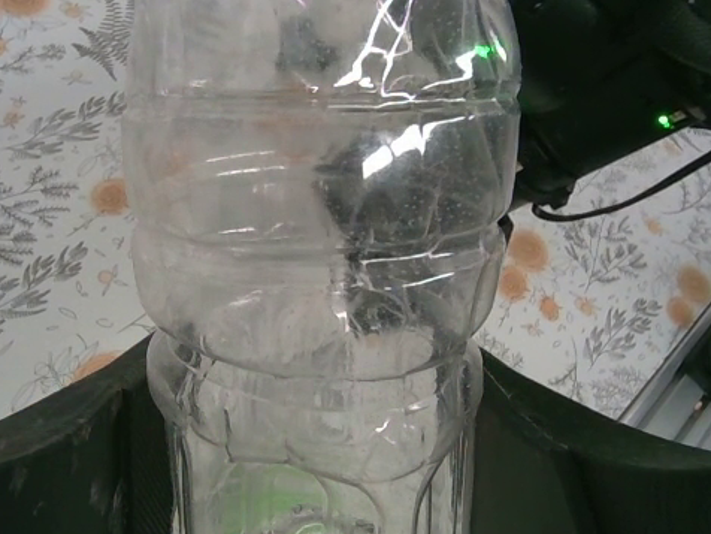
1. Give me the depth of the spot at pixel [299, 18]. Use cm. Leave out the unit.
7.5
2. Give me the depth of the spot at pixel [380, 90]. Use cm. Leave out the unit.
7.5
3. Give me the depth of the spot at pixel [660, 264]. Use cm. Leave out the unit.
58.1
